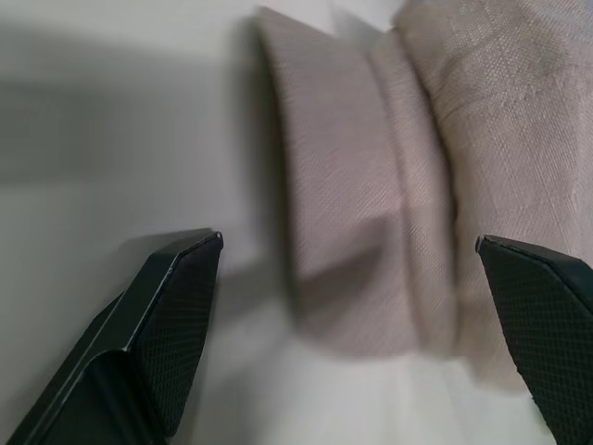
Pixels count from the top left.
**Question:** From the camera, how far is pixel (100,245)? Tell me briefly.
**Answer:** About 80 millimetres.

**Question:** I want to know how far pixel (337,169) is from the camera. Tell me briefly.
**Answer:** It's 112 millimetres away.

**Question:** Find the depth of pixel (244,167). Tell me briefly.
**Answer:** Roughly 114 millimetres from the viewpoint.

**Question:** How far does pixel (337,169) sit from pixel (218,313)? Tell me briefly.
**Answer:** They're about 55 millimetres apart.

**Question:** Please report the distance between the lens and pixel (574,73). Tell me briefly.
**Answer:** Pixel (574,73) sits about 108 millimetres away.

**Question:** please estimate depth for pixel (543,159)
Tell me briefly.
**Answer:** It's 113 millimetres away.

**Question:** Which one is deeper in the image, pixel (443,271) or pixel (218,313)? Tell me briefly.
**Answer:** I'd go with pixel (443,271).

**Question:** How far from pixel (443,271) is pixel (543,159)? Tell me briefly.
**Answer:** Around 47 millimetres, point to point.

